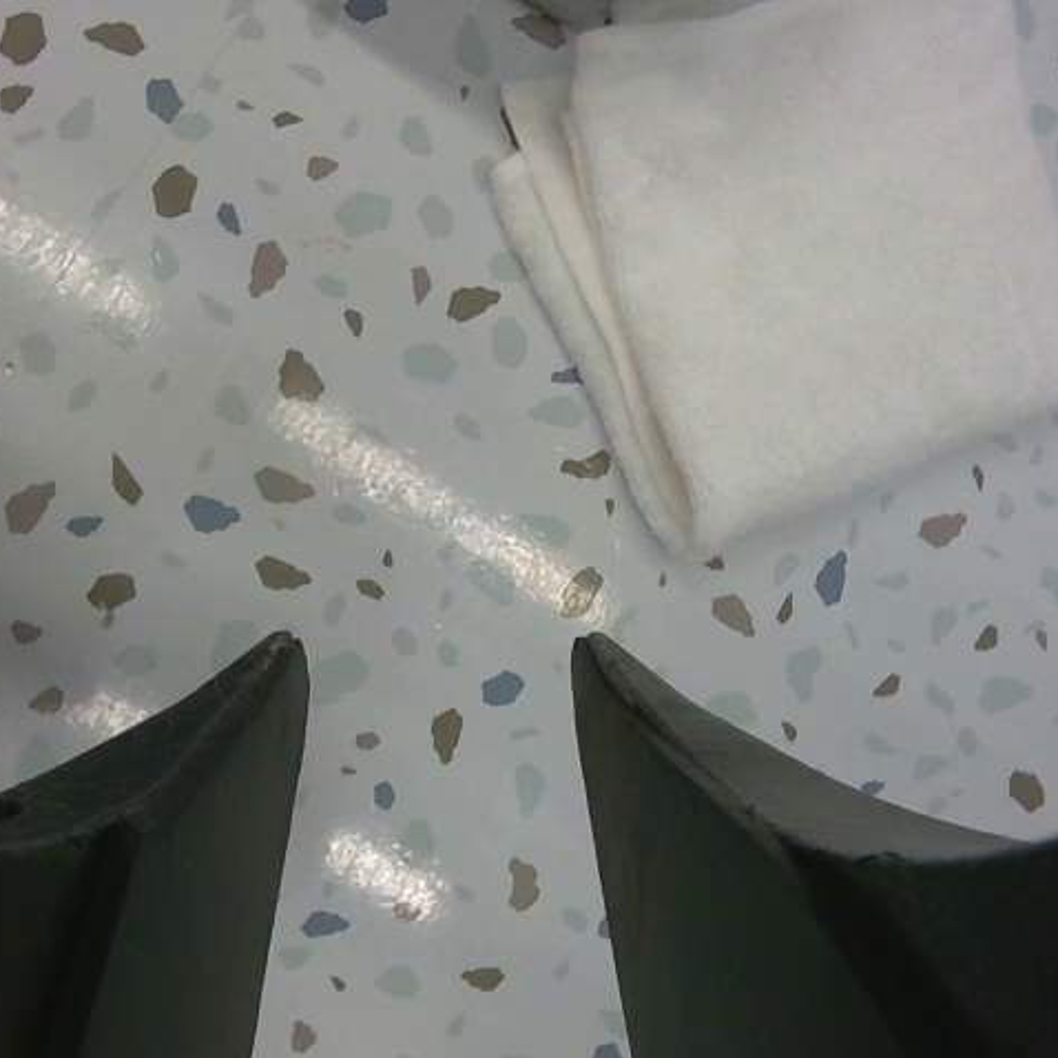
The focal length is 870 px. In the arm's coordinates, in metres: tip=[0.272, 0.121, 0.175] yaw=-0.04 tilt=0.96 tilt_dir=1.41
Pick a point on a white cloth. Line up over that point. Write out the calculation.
White cloth: pixel (778, 215)
Going straight down, the gripper lands at: (367, 627)
Error right in the image ≈ 0.142 m
Error up in the image ≈ 0.146 m
Image right, in the arm's axes = (cos(yaw), sin(yaw)) = (cos(-0.04), sin(-0.04)) = (0.999, -0.040)
Image up, in the arm's axes = (-sin(yaw), cos(yaw)) = (0.040, 0.999)
Move = error right × image right + error up × image up = 0.142 × (0.999, -0.040) + 0.146 × (0.040, 0.999) = (0.148, 0.140) m
Goal = tip + move = (0.272, 0.121) + (0.148, 0.140) = (0.420, 0.261) m
Distance to move = √(0.148² + 0.140²) = 0.204 m
Lined up before moving (within 0.02 m)? 0.204 ≥ 0.02, so no
